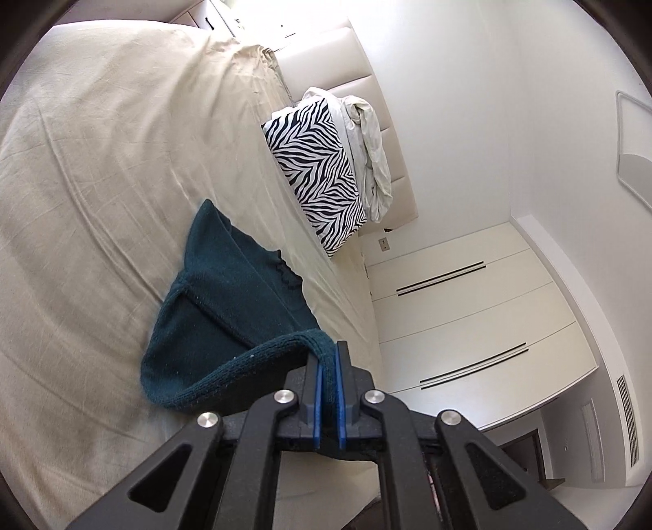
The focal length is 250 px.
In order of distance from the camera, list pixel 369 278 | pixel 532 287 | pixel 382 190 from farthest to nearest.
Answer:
pixel 369 278 → pixel 532 287 → pixel 382 190

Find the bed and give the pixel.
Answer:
(102, 162)

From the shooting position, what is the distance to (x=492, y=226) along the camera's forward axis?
2443 millimetres

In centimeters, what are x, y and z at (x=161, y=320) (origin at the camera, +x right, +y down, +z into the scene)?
(-16.1, 3.9, 20.4)

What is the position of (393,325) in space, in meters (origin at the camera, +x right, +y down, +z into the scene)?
(0.639, 0.417, 2.271)

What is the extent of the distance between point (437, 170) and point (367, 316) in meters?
1.549

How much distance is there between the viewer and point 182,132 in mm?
294

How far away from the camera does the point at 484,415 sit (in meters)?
1.433

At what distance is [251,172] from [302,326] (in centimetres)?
37.1

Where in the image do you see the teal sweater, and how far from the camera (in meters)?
(228,309), 0.312 meters

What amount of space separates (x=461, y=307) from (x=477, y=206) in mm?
1125

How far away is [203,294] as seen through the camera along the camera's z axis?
0.272 metres

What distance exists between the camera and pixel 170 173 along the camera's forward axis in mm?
261

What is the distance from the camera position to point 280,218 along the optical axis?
0.625m

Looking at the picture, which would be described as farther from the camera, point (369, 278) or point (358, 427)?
point (369, 278)

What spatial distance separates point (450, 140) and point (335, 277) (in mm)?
1762

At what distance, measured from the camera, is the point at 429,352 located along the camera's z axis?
196.3 centimetres

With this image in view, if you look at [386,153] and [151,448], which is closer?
[151,448]

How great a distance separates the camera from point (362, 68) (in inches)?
48.39
